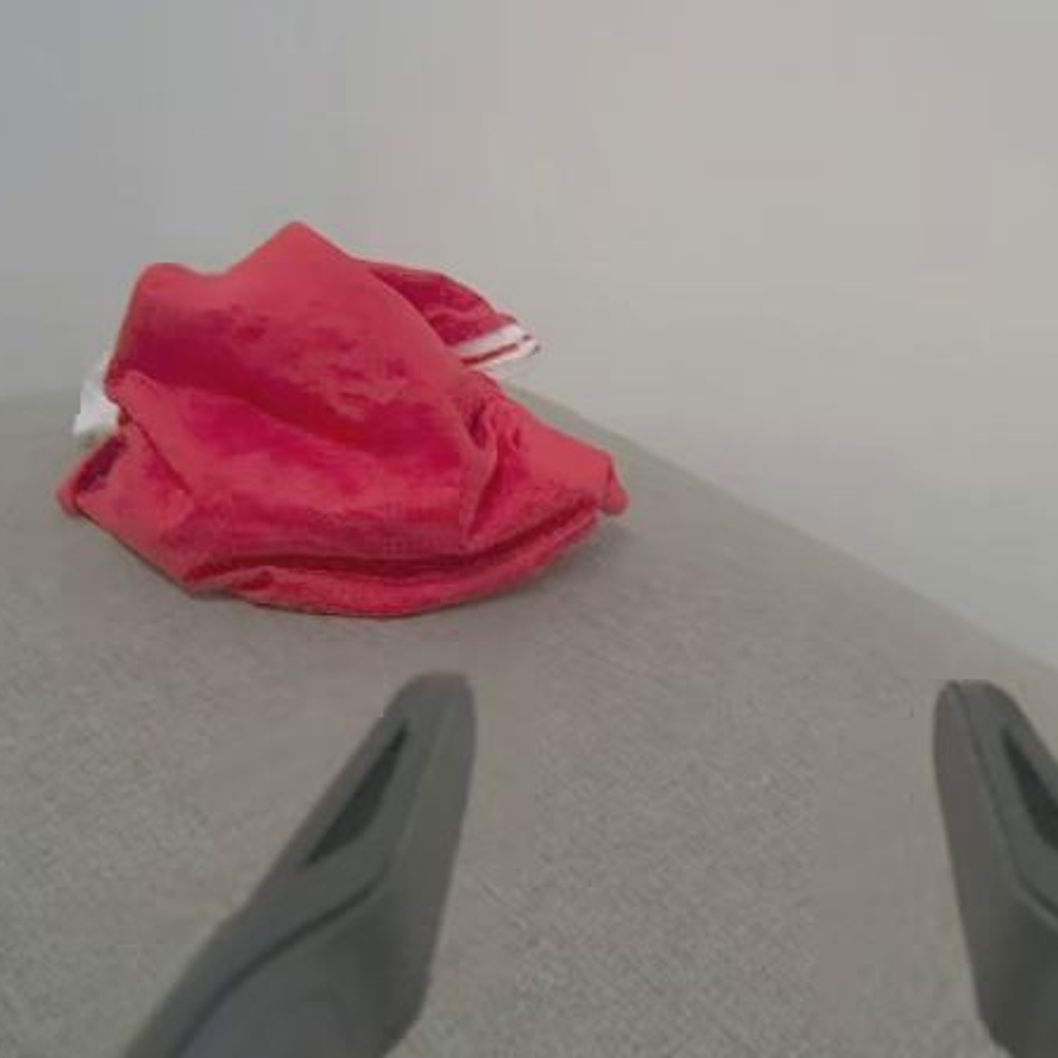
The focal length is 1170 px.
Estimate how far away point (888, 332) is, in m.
0.66
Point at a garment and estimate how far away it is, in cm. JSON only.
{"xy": [323, 469], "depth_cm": 37.6}
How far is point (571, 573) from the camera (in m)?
0.44
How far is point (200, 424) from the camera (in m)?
0.38
